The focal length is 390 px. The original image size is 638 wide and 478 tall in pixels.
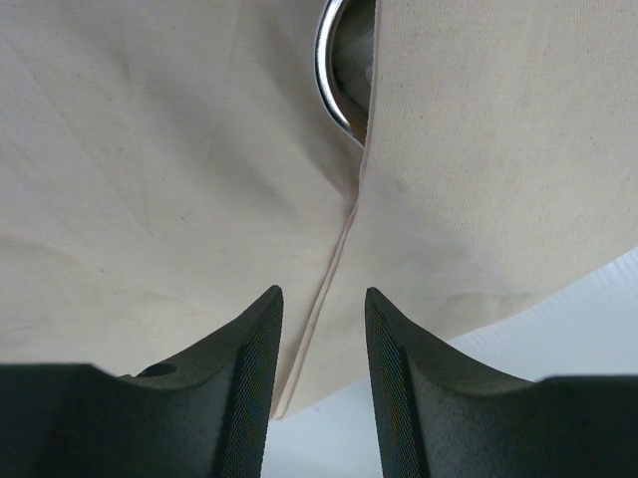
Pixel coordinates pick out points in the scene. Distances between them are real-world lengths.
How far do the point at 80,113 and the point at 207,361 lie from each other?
136 millimetres

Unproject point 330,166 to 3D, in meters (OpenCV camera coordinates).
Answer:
(0.002, -0.036, 0.184)

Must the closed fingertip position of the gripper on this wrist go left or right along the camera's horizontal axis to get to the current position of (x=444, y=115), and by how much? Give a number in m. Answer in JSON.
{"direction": "right", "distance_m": 0.039}

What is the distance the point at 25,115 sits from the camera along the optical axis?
0.156 m

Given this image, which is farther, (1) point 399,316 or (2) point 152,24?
(2) point 152,24

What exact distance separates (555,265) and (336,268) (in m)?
0.109

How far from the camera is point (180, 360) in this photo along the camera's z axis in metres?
0.079

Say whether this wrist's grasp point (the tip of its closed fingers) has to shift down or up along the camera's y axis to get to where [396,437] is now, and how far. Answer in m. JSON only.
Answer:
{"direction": "down", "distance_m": 0.022}

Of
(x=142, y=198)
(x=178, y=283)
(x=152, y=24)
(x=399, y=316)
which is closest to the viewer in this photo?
(x=399, y=316)

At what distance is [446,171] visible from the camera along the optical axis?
13.6 centimetres

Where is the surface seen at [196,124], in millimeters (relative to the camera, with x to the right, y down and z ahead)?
(-55, -50, 166)

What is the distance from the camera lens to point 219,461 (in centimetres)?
6.8

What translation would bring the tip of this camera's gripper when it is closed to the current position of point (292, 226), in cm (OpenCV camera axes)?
(-1.6, -2.8, 5.3)

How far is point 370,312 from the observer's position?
0.428ft

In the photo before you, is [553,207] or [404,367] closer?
[404,367]

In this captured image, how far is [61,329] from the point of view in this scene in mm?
226

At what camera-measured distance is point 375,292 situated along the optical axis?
5.47 inches

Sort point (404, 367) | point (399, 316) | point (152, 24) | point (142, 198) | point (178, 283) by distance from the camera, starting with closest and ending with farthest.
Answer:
1. point (404, 367)
2. point (399, 316)
3. point (152, 24)
4. point (142, 198)
5. point (178, 283)

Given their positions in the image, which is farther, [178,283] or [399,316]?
[178,283]

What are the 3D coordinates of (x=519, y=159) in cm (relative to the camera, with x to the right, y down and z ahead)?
(7.0, -2.9, 13.8)

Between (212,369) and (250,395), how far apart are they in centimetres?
2.0

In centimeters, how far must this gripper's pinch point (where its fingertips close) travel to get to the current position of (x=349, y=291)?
8.5

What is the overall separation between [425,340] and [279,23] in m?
0.127

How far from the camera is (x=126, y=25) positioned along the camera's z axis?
14.2 centimetres

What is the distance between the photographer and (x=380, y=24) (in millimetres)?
107

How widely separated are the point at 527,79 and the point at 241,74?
0.105 metres

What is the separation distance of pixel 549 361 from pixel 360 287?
18.4 centimetres
